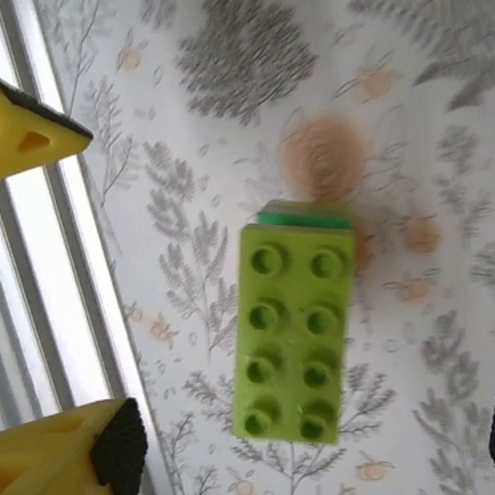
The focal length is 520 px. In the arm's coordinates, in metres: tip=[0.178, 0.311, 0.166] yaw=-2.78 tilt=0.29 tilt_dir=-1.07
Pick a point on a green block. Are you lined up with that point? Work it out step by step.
Green block: pixel (296, 269)
Spot straight below the gripper: (324, 326)
Offset right in the image ~ -0.008 m
Offset up in the image ~ 0.015 m
Image right, in the arm's axes = (cos(yaw), sin(yaw)) = (cos(-2.78), sin(-2.78)) = (-0.935, -0.354)
Image up, in the arm's axes = (-sin(yaw), cos(yaw)) = (0.354, -0.935)
Move = offset right * image right + offset up * image up = -0.008 * (-0.935, -0.354) + 0.015 * (0.354, -0.935) = (0.013, -0.011) m
Goal = tip + move = (0.178, 0.311) + (0.013, -0.011) = (0.191, 0.300) m
Length of the move = sqrt(0.013**2 + (-0.011)**2) = 0.017 m
Lined up (within 0.02 m)? 0.017 < 0.02, so yes
